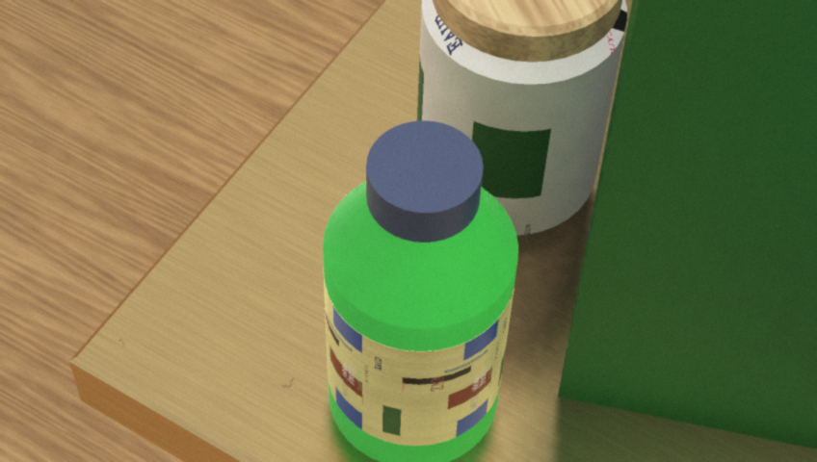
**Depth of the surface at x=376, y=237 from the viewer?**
40.4 centimetres

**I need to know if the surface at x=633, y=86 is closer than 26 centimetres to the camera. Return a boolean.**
False

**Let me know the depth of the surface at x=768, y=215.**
39.5 centimetres

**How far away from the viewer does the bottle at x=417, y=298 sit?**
40.6 centimetres

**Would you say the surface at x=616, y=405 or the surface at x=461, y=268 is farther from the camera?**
The surface at x=616, y=405

